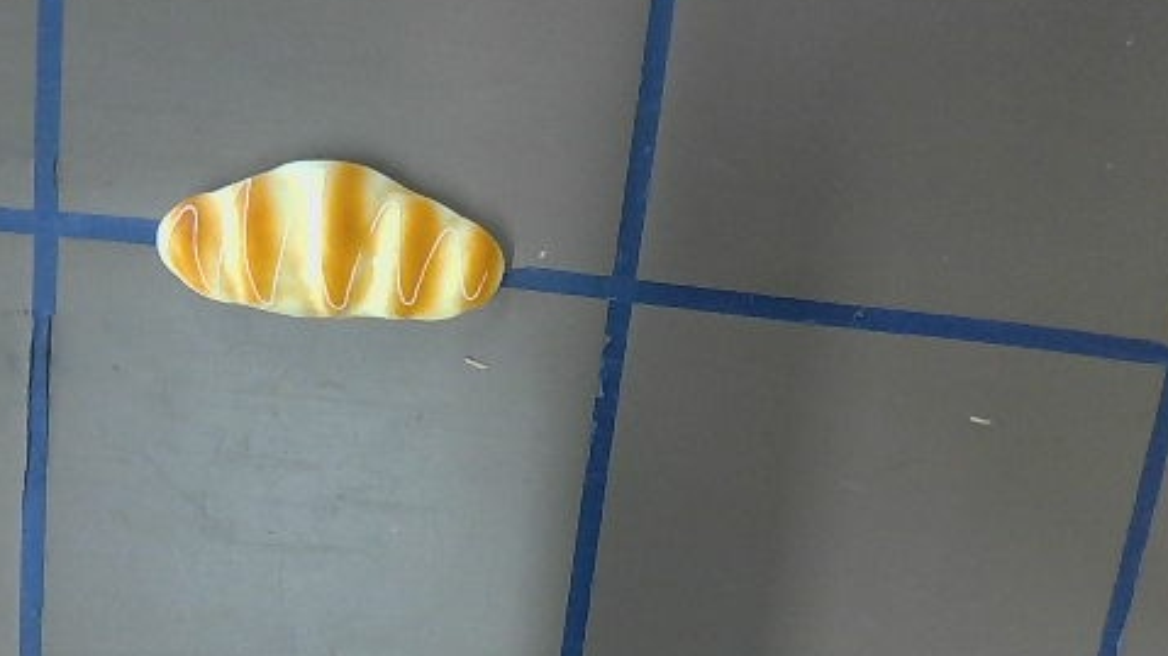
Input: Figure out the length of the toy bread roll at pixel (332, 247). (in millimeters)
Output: 136 millimeters
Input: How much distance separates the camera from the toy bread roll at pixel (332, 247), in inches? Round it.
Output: 17 inches
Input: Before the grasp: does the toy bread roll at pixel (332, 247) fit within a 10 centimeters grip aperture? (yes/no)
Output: Yes
